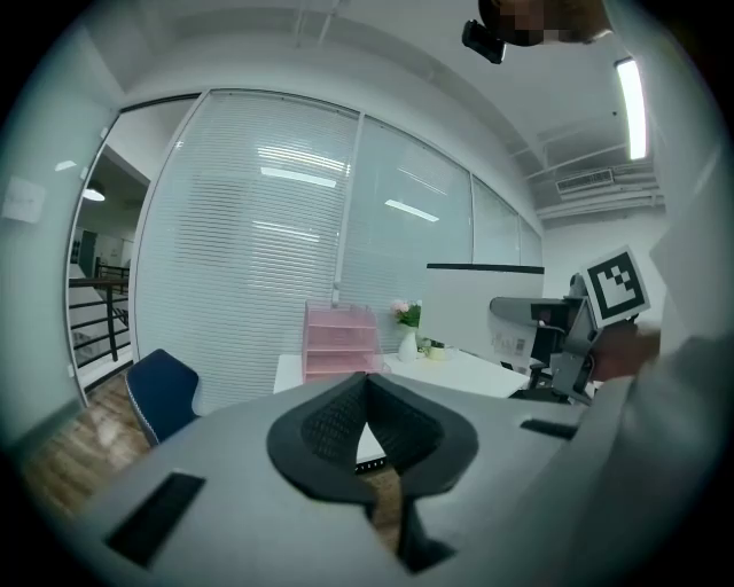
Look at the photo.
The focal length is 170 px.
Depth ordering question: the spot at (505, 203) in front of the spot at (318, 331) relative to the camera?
no
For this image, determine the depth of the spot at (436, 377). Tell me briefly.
That's 73 centimetres.
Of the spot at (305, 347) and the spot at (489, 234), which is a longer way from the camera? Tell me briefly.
The spot at (489, 234), it's more distant.
